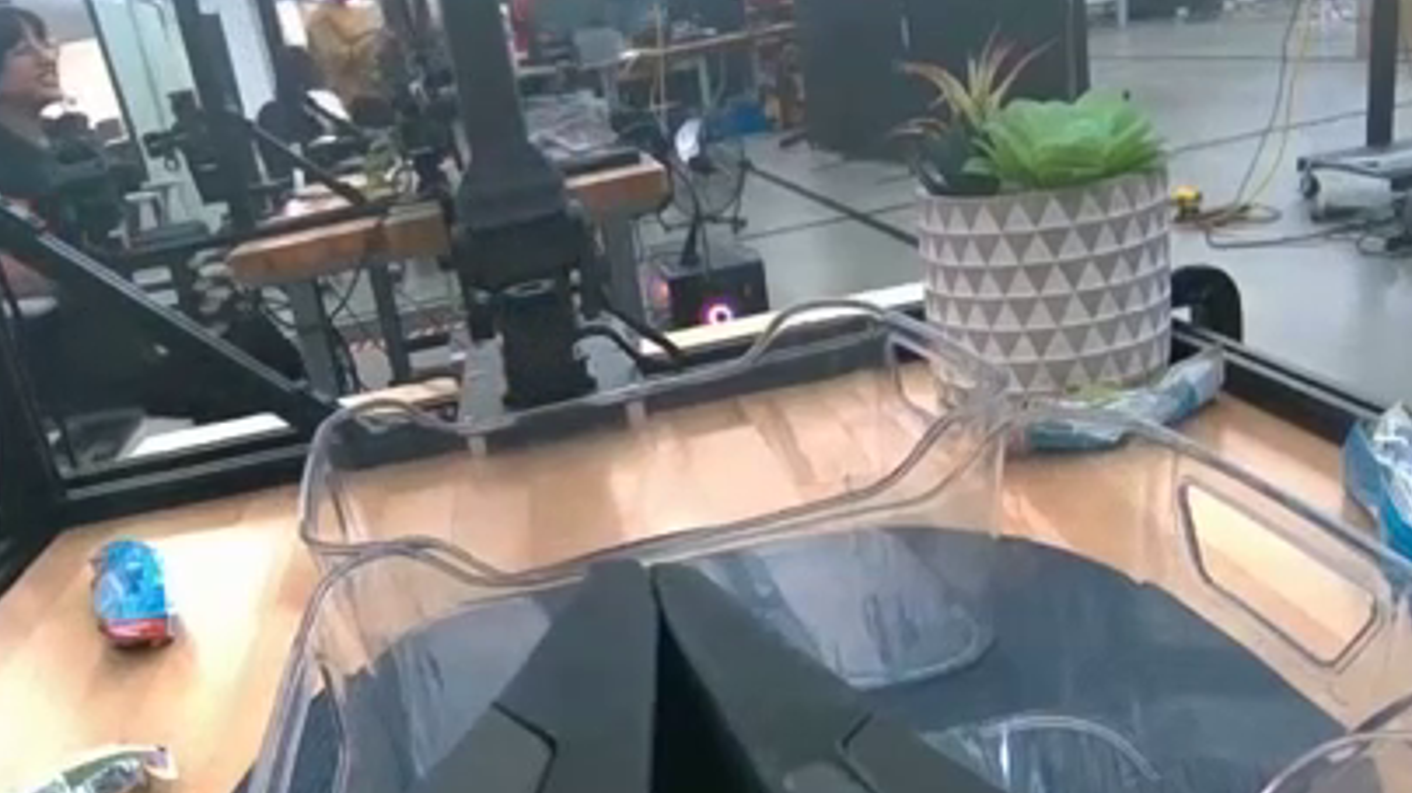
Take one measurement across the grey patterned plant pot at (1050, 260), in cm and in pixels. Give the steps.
True size ≈ 10.7 cm
Opposite edges: (1039, 192), (1061, 390)
Apparent size = sqrt((1061 - 1039)^2 + (390 - 192)^2) = 199 px
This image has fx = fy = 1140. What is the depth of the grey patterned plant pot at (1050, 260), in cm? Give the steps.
Depth = focal length * true size / apparent size = 1140 * 10.7 / 199 = 61.3 cm
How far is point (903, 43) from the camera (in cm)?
407.7
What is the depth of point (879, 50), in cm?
411.5
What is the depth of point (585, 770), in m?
0.065
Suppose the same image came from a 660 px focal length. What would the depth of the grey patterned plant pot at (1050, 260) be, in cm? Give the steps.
Depth = focal length * true size / apparent size = 660 * 10.7 / 199 = 35.5 cm
